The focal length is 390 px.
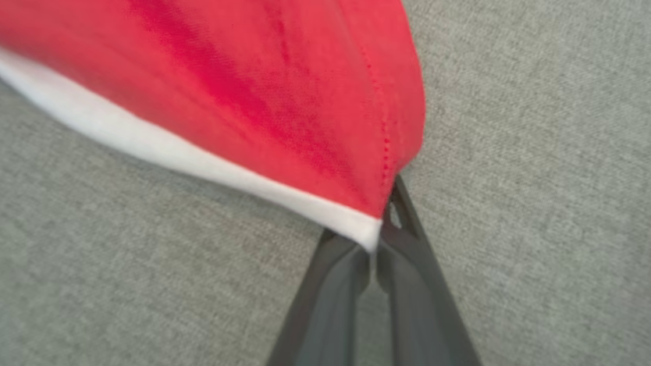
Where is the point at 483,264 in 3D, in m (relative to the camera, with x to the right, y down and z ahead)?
(0.040, 0.021, 0.095)

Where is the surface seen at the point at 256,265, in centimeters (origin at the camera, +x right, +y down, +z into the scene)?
(-1.7, 2.0, 9.8)

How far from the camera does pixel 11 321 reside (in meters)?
0.101

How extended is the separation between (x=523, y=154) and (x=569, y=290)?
3.6cm

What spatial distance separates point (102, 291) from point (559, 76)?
0.447 feet

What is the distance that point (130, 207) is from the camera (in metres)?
0.103

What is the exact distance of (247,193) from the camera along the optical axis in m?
0.102

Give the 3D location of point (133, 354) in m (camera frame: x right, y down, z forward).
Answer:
(-0.045, 0.040, 0.097)

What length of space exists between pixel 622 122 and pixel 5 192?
17.0 cm

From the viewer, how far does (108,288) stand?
0.328 ft

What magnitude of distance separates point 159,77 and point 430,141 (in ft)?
0.237

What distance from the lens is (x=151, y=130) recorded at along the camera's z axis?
0.097 meters

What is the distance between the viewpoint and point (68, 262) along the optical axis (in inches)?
4.01

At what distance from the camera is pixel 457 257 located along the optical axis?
0.096 m

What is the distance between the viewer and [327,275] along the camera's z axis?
0.071 m

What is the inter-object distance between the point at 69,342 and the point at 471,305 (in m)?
0.098

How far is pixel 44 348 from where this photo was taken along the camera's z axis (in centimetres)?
9.9
